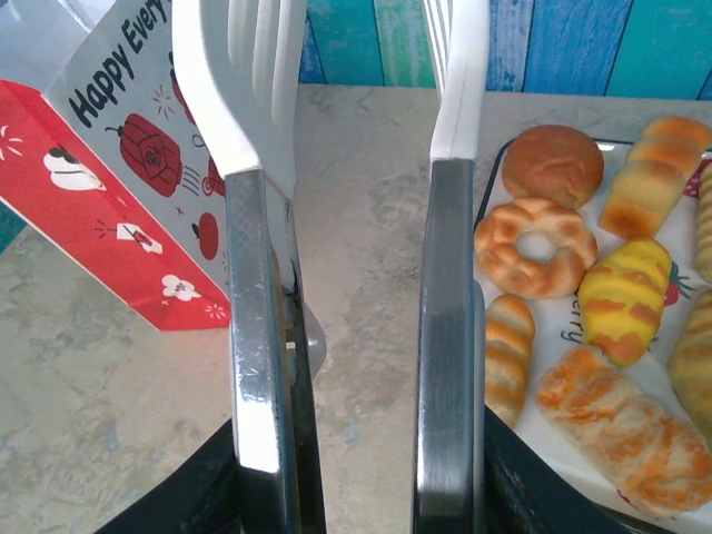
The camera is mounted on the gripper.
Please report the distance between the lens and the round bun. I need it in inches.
16.0 inches
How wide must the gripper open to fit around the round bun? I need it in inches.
3.6 inches
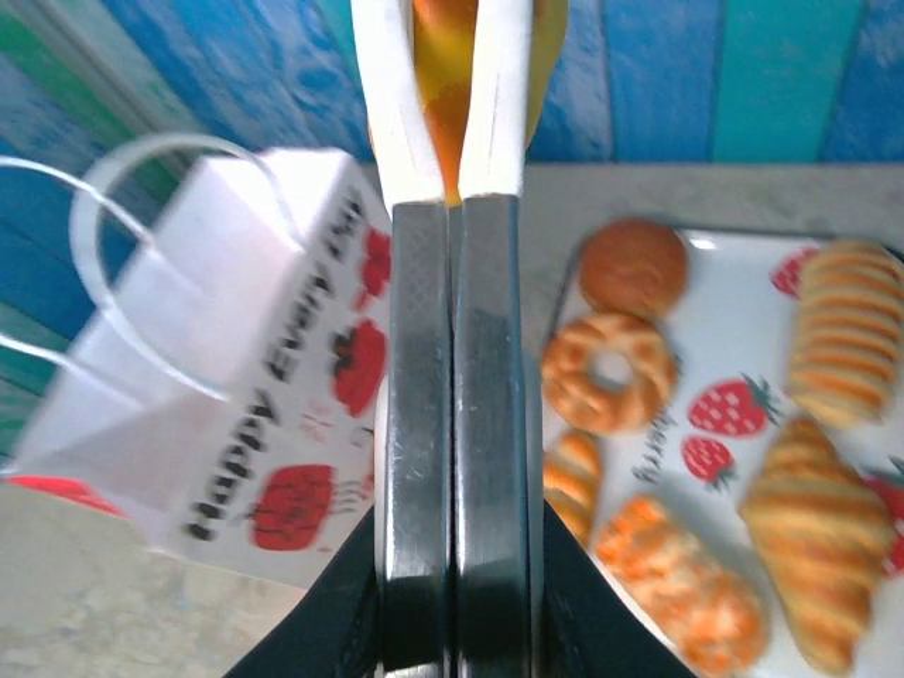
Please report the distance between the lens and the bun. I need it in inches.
17.9 inches
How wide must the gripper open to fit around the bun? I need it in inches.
3.5 inches
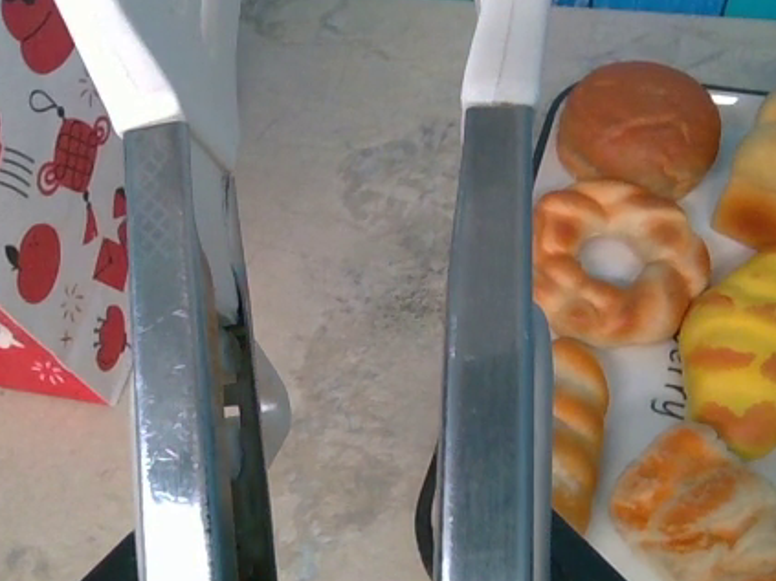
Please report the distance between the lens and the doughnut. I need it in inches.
16.1 inches
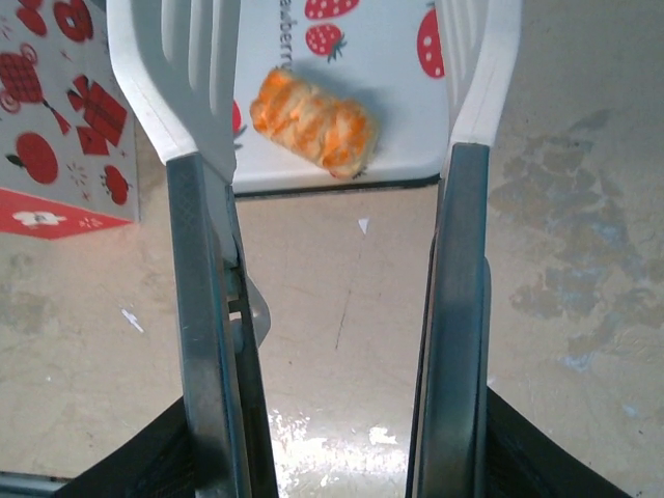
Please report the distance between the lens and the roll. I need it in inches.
12.7 inches
